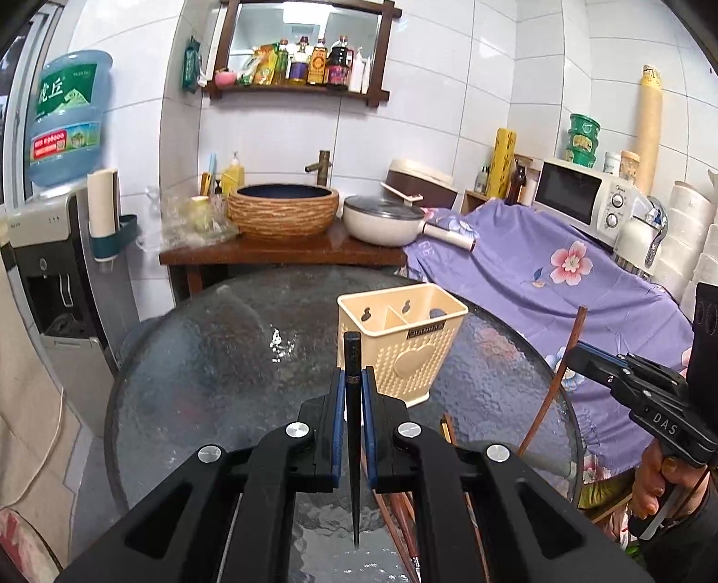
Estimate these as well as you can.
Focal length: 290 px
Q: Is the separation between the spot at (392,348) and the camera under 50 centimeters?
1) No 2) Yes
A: 2
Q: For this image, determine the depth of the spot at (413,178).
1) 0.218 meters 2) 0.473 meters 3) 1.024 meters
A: 3
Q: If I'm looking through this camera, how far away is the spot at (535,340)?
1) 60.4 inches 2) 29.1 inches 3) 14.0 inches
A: 2
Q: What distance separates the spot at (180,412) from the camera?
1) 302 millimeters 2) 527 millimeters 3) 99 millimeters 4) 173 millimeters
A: 1
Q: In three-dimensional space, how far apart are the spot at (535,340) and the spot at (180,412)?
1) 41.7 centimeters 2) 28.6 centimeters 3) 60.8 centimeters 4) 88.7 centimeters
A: 4
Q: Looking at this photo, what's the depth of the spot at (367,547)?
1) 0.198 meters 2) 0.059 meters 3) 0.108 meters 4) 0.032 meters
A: 1
